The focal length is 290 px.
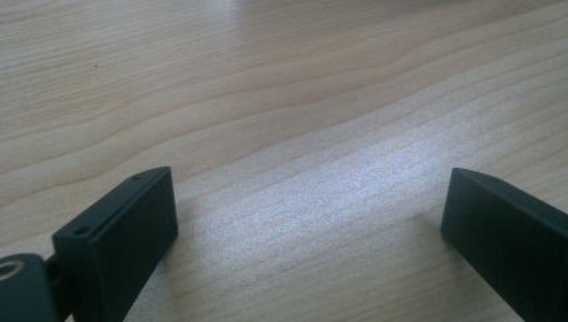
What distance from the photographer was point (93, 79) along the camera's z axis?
0.130 metres

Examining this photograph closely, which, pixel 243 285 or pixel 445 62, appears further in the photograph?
pixel 445 62

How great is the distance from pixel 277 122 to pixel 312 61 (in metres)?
0.038

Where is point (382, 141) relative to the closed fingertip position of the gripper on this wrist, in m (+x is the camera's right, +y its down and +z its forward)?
(0.029, -0.015, 0.001)

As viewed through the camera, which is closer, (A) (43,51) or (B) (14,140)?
(B) (14,140)

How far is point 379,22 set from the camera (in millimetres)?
147

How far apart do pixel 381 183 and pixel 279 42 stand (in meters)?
0.083

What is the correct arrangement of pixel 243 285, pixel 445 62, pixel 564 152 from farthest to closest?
1. pixel 445 62
2. pixel 564 152
3. pixel 243 285

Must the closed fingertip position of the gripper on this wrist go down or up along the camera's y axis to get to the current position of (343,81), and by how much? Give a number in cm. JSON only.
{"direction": "up", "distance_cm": 4.3}

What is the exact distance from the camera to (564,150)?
11.3 cm

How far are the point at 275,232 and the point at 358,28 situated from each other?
10.9 cm

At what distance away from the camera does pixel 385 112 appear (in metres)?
0.121

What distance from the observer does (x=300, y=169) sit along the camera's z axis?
109mm

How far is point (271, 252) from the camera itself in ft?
0.313

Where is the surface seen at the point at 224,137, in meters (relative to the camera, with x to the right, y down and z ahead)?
(-0.024, -0.009, 0.116)

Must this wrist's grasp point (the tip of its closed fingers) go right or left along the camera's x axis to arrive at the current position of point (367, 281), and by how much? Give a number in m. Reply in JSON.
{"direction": "right", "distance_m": 0.017}

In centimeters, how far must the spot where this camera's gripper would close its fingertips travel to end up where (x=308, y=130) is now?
2.0

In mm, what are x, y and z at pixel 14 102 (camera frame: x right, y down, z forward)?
(-116, -25, 124)

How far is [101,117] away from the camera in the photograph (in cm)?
12.0

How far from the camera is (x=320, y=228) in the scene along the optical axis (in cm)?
9.9

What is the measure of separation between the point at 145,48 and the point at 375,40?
0.111m

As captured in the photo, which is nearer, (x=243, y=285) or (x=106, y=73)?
(x=243, y=285)

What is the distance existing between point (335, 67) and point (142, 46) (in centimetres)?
9.3

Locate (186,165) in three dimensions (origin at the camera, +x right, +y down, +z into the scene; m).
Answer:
(-0.037, 0.002, 0.110)

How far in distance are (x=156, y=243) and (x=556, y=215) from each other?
9.3cm

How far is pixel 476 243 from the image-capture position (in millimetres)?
76

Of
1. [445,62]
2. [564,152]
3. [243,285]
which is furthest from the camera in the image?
[445,62]
